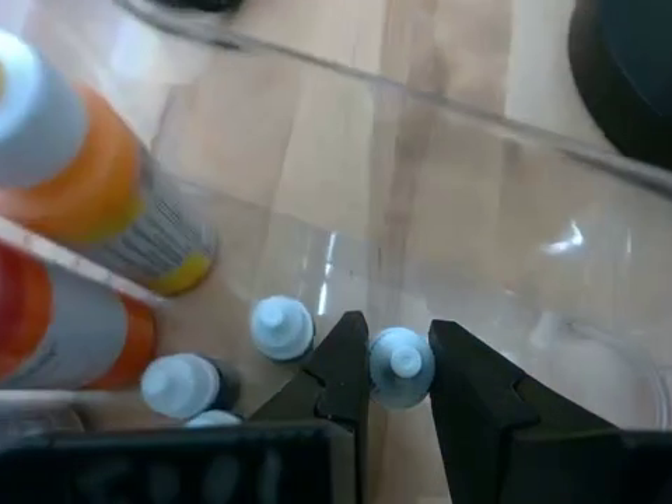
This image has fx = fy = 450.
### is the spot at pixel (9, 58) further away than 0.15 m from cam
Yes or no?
no

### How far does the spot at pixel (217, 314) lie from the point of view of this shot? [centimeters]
It's 17.1 cm away.

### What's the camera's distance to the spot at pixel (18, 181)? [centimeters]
Its depth is about 9.2 cm.

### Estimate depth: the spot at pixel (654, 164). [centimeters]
Close to 17.2 cm.

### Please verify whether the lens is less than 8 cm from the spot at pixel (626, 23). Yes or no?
no

